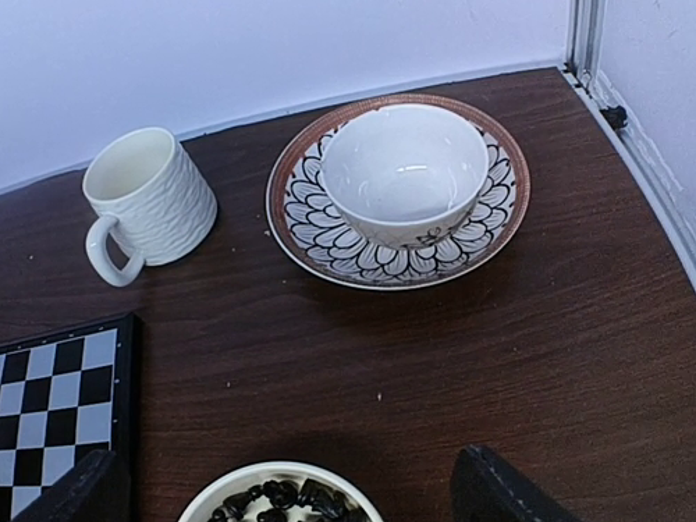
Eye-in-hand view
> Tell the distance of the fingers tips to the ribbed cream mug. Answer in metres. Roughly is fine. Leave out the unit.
0.30
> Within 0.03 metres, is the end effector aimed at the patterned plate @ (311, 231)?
Nope
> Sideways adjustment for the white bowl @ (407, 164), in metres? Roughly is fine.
right 0.09
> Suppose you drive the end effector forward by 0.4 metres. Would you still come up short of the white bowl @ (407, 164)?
Nope
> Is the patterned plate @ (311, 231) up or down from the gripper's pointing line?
down
